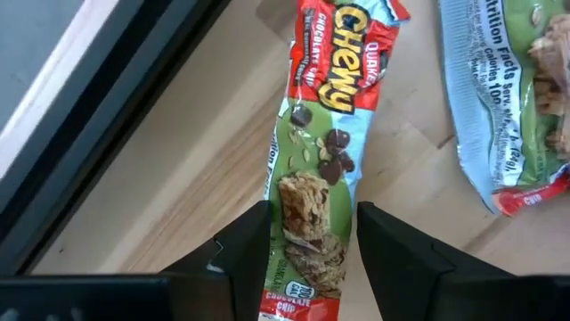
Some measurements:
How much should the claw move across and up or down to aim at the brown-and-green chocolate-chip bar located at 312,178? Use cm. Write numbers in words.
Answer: zero centimetres left and two centimetres up
